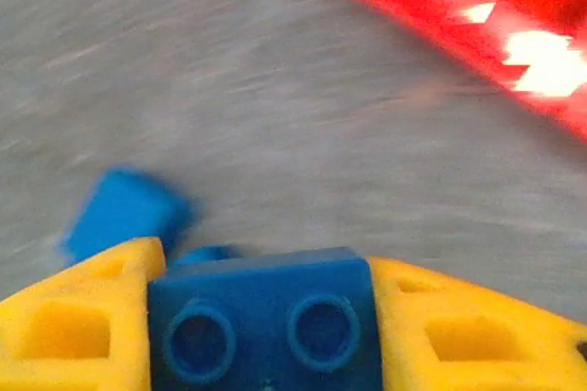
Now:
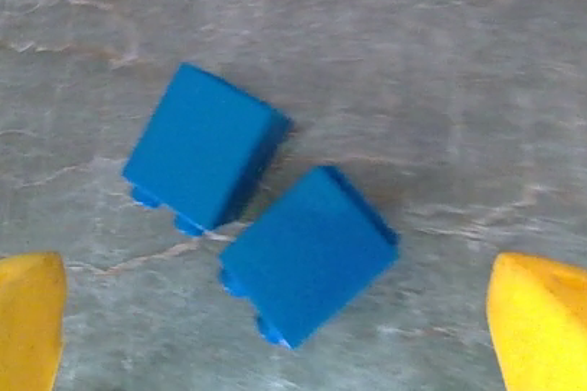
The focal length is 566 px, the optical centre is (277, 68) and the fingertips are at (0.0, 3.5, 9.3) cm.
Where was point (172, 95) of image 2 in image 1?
[103, 189]
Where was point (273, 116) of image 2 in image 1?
[177, 208]
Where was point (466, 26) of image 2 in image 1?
[330, 141]
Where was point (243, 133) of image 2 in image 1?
[155, 220]
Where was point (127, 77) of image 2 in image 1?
[80, 172]
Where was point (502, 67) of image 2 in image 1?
[354, 172]
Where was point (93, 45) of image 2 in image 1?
[58, 146]
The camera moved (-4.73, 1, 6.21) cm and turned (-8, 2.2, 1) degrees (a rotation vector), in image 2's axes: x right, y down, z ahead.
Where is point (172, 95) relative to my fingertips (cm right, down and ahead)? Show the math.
Same point in image 1: (103, 189)
Lens distortion: small
Corrected for the turn = (103, 189) rotated by (8, -2.2, -1) degrees = (84, 112)
Shift in x = 84 - 172 = -88 px
Pixels from centre = 84 - 277 = -193 px
Depth = (focal length * move right - pixels from centre * move ahead) / shift = (566 * (-4.73) - (-193) * 6.21) / (-88) = (-2677.18 - (-1198.53)) / (-88) = -1478.65 / (-88) = 16.8 cm
Right of the camera = (x - centre x) * depth / focal length = (172 - 277) * 16.8 / 566 = -3.1 cm
Down from the camera = (y - centre y) * depth / focal length = (95 - 68) * 16.8 / 566 = 0.8 cm
From the fingertips = (right, down, depth) - fingertips = (-3.1, 0.8, 16.8) - (0.0, 3.5, 9.3) = (-3.1, -2.7, 7.5) cm
Would the fingertips close on that exact spot? no
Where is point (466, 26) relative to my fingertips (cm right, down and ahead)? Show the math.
Same point in image 1: (330, 141)
Lens distortion: small
Corrected for the turn = (330, 141) rotated by (8, -2.2, -1) degrees = (308, 61)
Shift in x = 308 - 466 = -158 px
Pixels from centre = 308 - 277 = 31 px
Depth = (focal length * move right - pixels from centre * move ahead) / shift = (566 * (-4.73) - 31 * 6.21) / (-158) = (-2677.18 - 192.51) / (-158) = -2869.69 / (-158) = 18.2 cm
Right of the camera = (x - centre x) * depth / focal length = (466 - 277) * 18.2 / 566 = 6.1 cm
Down from the camera = (y - centre y) * depth / focal length = (26 - 68) * 18.2 / 566 = -1.4 cm
From the fingertips = (right, down, depth) - fingertips = (6.1, -1.4, 18.2) - (0.0, 3.5, 9.3) = (6.1, -4.9, 8.9) cm
Would the fingertips close on that exact spot? no
